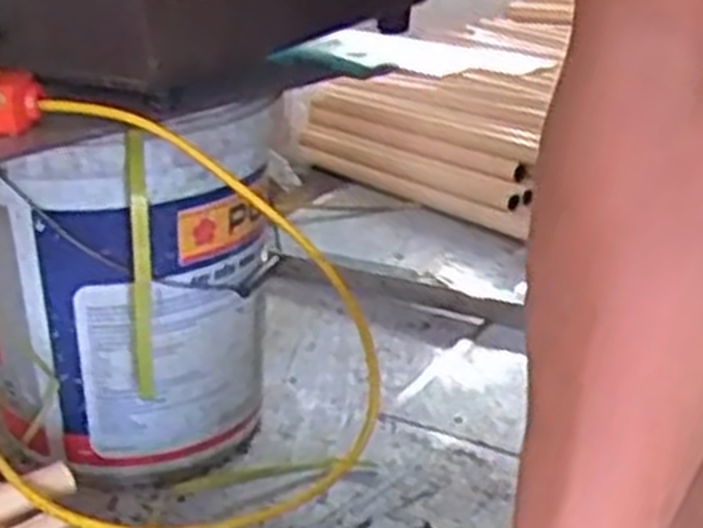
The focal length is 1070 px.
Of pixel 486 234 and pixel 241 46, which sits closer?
pixel 241 46

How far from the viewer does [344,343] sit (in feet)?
3.90

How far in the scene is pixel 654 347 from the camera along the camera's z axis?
0.38m

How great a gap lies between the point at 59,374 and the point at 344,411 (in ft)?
1.00

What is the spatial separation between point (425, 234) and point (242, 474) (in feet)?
2.06

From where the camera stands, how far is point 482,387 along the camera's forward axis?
3.545 feet

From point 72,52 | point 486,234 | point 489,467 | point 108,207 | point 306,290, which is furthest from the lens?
point 486,234

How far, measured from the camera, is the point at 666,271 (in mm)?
379

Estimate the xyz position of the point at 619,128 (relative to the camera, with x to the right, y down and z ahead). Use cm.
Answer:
(8.7, -4.4, 37.5)

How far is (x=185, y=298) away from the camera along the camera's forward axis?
87.1 cm

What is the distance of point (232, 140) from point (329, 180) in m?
0.83

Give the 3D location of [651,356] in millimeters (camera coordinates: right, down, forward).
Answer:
(100, 32, 381)

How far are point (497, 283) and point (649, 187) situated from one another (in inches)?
40.49

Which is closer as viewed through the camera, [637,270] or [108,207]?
[637,270]

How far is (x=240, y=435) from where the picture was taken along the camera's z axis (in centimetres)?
99.1

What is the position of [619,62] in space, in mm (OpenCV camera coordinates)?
(85, -65, 372)

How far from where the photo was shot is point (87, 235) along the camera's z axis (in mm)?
807

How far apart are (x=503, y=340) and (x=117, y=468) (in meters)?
0.49

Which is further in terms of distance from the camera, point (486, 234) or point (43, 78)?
point (486, 234)

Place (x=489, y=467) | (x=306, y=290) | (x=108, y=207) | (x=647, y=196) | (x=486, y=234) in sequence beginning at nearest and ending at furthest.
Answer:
(x=647, y=196) < (x=108, y=207) < (x=489, y=467) < (x=306, y=290) < (x=486, y=234)

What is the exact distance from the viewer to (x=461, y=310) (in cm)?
125.0

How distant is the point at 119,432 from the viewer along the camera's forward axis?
884mm

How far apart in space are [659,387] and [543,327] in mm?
42
